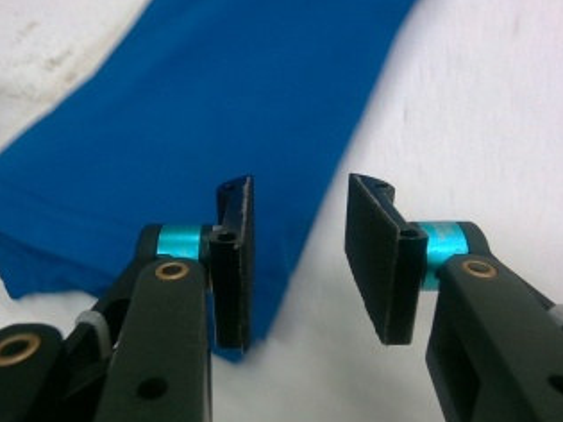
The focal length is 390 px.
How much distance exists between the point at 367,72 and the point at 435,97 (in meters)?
0.03

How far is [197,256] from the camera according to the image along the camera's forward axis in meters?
0.08

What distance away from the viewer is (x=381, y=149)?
0.15 metres

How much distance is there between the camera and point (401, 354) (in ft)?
0.38

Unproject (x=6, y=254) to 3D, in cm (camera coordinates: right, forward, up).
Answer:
(-13.1, 17.7, -2.1)

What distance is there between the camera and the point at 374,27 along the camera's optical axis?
183 mm

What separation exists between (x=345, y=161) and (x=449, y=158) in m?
0.04

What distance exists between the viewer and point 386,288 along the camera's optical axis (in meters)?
0.08

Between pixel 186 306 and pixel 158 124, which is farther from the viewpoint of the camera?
pixel 158 124

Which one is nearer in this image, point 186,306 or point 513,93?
point 186,306

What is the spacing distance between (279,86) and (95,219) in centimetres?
10.4

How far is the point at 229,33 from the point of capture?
20.6 cm

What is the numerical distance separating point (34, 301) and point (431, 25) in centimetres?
21.3

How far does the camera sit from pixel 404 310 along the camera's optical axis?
0.08 metres

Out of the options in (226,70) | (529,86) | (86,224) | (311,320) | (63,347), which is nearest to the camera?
(63,347)

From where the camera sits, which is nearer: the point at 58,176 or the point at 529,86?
the point at 529,86

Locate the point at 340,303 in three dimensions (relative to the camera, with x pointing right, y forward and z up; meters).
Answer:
(0.019, 0.127, -0.030)

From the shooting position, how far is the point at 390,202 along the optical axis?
9.1cm

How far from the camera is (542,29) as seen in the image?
0.16 metres

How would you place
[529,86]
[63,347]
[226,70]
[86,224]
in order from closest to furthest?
[63,347] → [529,86] → [86,224] → [226,70]

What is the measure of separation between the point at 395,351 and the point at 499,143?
0.08 m

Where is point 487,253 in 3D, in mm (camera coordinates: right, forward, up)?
(41, 79, -8)

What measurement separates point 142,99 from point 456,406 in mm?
195
